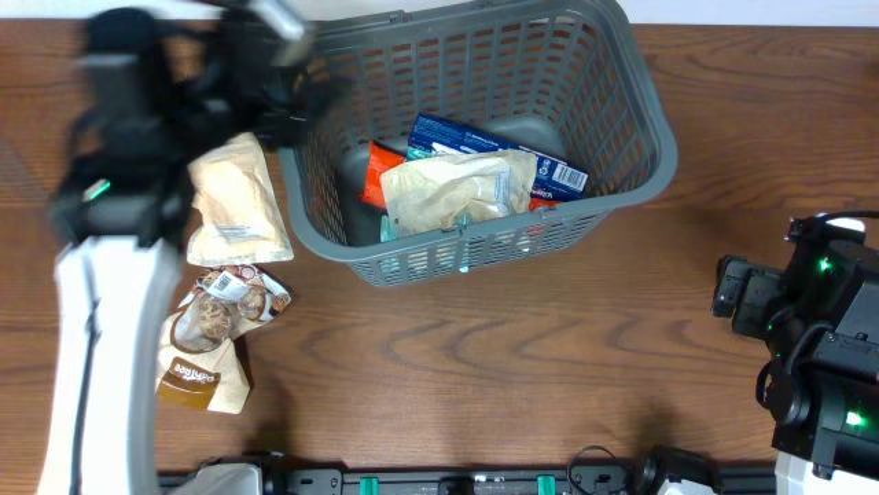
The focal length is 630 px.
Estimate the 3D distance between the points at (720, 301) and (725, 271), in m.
0.033
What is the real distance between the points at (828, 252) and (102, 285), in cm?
52.0
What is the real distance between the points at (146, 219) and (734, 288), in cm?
53.0
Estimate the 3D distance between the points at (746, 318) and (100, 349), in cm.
55.1
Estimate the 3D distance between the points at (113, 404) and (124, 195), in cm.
13.8
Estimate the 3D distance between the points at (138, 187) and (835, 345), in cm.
51.2
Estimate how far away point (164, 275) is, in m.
0.434
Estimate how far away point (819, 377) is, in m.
0.436
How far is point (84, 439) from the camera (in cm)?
38.4
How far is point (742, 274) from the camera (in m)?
0.612
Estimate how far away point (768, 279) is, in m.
0.585
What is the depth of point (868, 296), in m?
0.443
